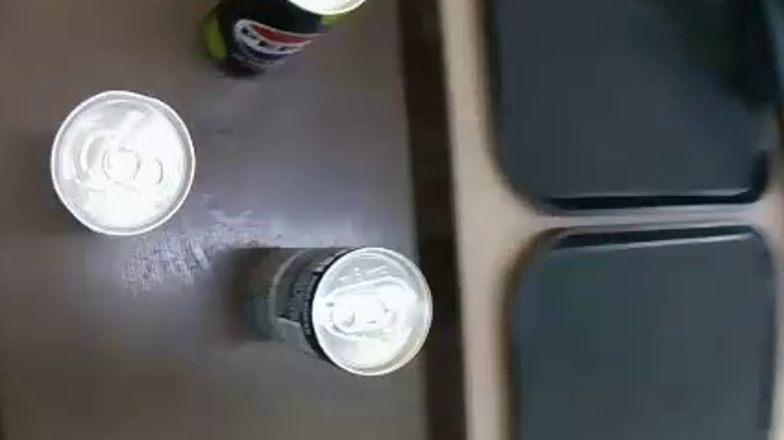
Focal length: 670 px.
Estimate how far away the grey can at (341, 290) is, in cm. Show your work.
Actual size ≈ 4.6 cm
Opposite edges: (341, 248), (341, 366)
Apparent size = 366 - 248 = 118 px
Depth = focal length * actual size / apparent size = 670 * 4.6 / 118 = 26.1 cm
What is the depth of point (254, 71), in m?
0.34
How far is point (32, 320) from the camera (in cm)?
32.0
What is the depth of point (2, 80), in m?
0.30
